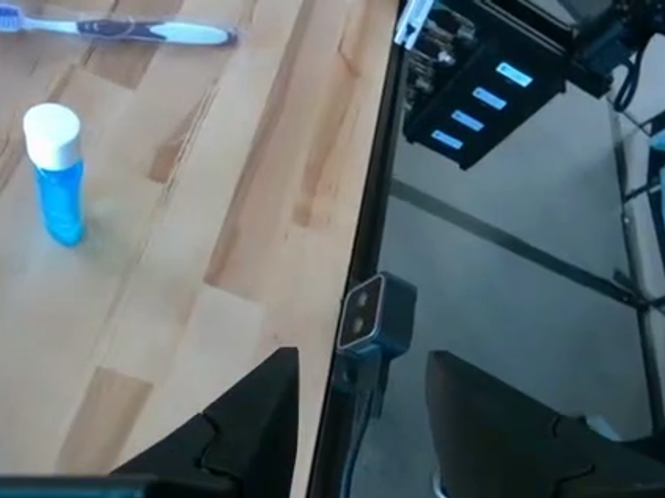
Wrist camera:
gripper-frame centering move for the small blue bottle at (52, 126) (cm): left by 12.4, up by 4.6
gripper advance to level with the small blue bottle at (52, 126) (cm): 13.4
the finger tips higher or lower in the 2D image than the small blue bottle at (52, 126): lower
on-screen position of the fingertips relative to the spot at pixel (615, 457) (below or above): above
